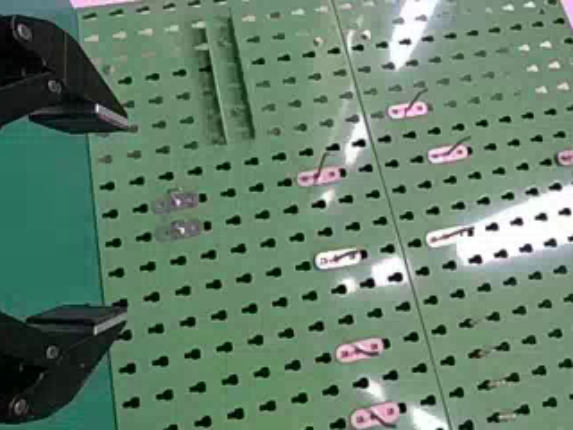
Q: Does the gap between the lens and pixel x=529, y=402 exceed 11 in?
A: Yes
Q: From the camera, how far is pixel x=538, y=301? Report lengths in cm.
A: Close to 68 cm.
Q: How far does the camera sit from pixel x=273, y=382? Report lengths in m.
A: It's 0.63 m away.
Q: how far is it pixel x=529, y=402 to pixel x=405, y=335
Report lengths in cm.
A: Roughly 24 cm.
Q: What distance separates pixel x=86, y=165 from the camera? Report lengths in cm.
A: It's roughly 68 cm from the lens.
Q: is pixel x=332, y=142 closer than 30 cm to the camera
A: No
